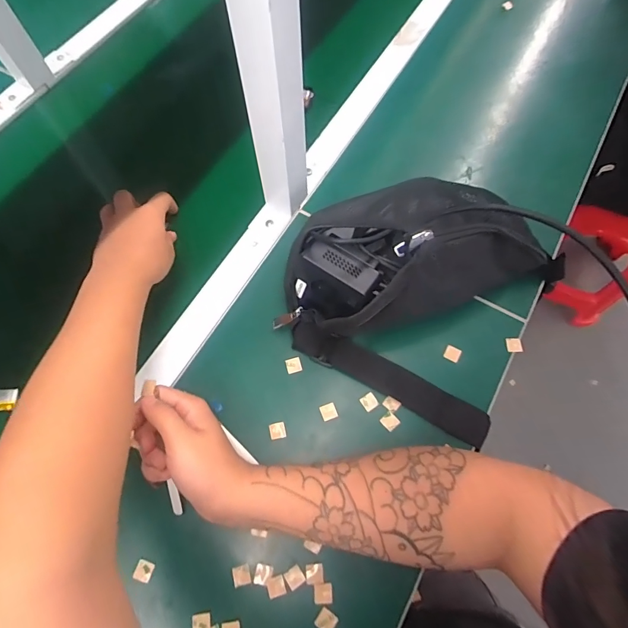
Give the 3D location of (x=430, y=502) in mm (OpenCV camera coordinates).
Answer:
(92, 148, 315)

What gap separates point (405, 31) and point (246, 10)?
45.7 cm

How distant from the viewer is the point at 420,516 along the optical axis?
314 mm

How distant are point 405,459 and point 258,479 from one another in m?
0.125

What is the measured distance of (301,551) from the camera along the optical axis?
0.369 meters

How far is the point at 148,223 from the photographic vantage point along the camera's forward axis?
1.354 ft

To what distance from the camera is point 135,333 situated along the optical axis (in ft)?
1.181

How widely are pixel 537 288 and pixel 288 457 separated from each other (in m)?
0.343

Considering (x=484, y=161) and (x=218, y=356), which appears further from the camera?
(x=484, y=161)

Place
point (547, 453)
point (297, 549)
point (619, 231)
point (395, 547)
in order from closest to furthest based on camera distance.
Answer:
point (395, 547) → point (297, 549) → point (619, 231) → point (547, 453)

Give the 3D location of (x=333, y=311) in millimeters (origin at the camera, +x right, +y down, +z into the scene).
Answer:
(20, -2, 418)

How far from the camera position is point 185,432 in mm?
334

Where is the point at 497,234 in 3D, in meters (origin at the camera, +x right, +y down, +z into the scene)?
(0.189, -0.082, 0.413)

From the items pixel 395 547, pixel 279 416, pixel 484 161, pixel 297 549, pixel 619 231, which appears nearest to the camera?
pixel 395 547

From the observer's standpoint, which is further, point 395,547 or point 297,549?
point 297,549

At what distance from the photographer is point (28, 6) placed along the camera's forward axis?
2.351ft

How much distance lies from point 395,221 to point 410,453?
0.239m

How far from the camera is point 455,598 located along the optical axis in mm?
508

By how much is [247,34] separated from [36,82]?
470 millimetres

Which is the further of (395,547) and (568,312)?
(568,312)

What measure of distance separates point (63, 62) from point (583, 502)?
84.6 cm

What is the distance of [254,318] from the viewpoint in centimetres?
45.4

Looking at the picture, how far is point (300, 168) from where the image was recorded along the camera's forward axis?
45.6 centimetres
